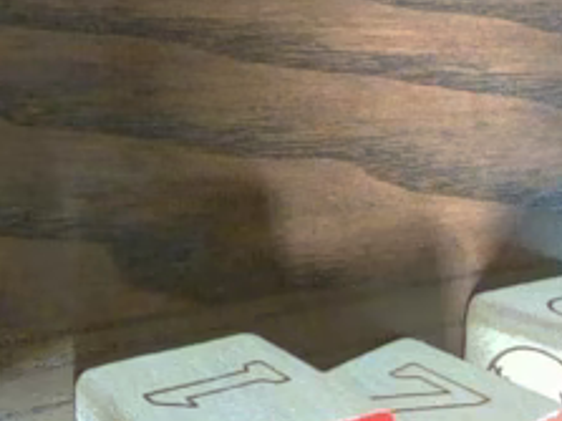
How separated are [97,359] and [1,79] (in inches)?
1.62

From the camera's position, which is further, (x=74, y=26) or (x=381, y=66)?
(x=381, y=66)

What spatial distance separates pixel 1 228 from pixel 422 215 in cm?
7.1

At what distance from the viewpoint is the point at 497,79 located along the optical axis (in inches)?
5.81

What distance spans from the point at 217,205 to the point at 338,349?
0.034 metres

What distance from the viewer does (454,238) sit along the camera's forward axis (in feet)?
0.485

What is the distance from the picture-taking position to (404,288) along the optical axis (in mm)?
143

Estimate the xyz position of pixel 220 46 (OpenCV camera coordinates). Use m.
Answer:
(-0.009, -0.023, 0.116)

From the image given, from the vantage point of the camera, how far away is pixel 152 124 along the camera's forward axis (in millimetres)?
112

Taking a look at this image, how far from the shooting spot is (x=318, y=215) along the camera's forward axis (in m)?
0.131

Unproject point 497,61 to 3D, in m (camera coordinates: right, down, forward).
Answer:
(0.034, -0.025, 0.147)

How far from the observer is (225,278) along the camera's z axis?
12.3 cm

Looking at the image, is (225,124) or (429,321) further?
(429,321)

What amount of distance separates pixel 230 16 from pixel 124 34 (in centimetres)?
1.7

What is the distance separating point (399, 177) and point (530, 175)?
2.9cm

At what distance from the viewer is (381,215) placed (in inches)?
5.44

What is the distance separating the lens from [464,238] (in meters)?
0.149

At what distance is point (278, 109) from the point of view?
12.3 cm

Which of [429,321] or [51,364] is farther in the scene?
[429,321]

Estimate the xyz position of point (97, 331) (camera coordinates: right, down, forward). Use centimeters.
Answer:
(-2.6, 1.7, 11.2)

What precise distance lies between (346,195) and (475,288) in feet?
0.110
